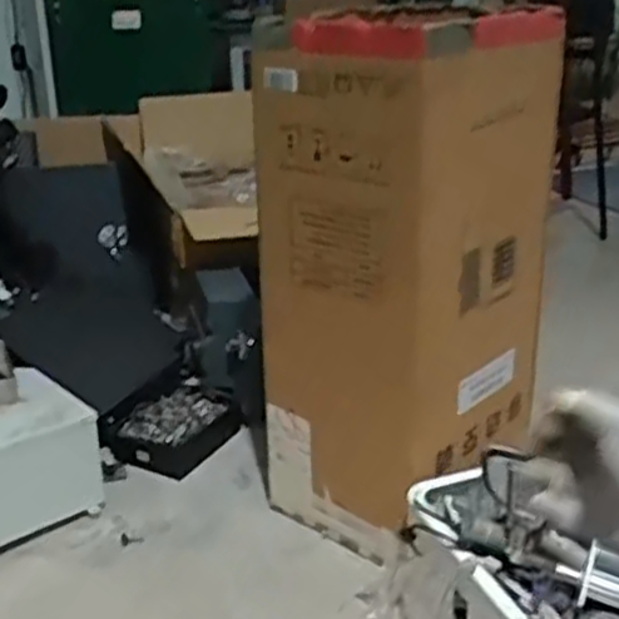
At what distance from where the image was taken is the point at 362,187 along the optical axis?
117.8cm

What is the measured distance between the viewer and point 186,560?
1.48 metres

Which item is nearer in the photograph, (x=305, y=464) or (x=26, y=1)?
(x=305, y=464)

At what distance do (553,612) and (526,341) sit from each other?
46.9 cm

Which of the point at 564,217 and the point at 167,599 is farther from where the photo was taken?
the point at 564,217

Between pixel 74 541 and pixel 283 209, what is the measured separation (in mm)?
693

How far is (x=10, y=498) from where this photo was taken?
1419 millimetres

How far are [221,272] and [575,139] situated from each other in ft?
4.08

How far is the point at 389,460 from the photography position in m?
1.38

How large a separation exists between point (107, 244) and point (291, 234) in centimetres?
90.0

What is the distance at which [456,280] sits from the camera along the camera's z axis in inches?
50.07

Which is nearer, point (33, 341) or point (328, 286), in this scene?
point (328, 286)

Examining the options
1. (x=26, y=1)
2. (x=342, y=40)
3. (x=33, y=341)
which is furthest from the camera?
(x=26, y=1)

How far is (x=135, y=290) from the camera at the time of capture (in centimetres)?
210.5

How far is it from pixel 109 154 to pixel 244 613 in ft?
4.03

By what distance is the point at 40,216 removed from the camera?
2.04 m

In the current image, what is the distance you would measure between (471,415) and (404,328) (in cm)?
20.4

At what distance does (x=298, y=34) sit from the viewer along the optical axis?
1200 mm

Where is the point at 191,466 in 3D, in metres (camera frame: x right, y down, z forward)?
(-0.224, 0.298, 1.673)

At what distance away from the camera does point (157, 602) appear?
137.7 centimetres

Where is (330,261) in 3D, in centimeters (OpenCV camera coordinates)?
(2.9, -6.8, 125.7)

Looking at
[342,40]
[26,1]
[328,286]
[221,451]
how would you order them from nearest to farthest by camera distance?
[342,40] → [328,286] → [221,451] → [26,1]

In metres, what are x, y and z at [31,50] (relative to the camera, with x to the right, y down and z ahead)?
(-0.725, -0.676, 2.274)
